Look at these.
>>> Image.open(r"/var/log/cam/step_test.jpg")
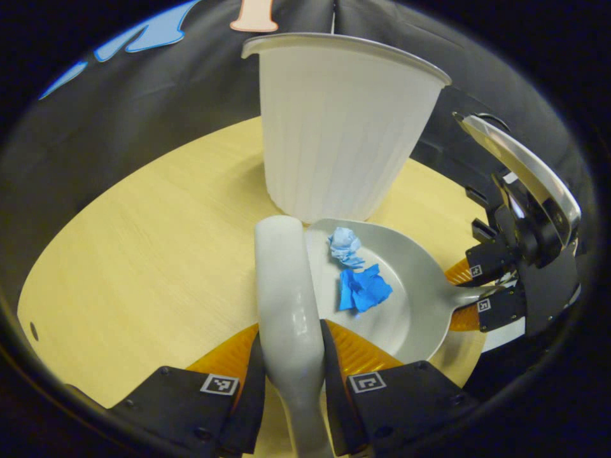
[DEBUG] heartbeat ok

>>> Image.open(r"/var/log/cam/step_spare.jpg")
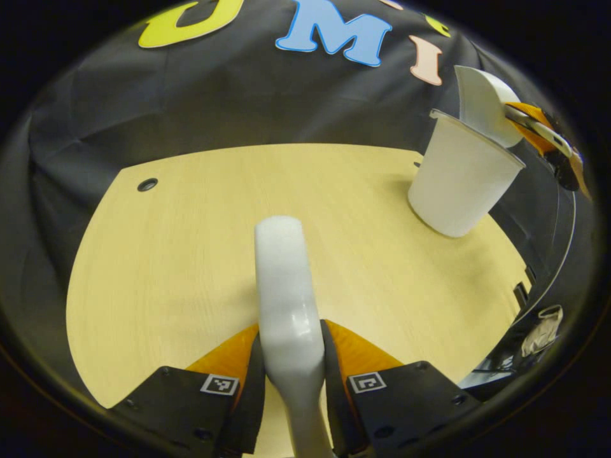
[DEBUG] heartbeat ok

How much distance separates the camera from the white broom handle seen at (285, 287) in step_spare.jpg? About 123 mm.
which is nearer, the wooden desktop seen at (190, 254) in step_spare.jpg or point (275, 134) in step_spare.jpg The wooden desktop seen at (190, 254) in step_spare.jpg.
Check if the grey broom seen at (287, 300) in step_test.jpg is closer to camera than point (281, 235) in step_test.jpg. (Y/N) Y.
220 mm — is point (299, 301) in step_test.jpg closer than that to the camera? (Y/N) Y.
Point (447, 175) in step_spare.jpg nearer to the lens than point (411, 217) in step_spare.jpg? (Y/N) Y.
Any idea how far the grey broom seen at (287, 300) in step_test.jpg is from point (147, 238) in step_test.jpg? About 295 mm.
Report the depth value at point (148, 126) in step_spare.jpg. About 344 mm.
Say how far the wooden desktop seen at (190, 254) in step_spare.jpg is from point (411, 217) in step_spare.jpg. About 447 mm.
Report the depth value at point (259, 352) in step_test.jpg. About 89 mm.
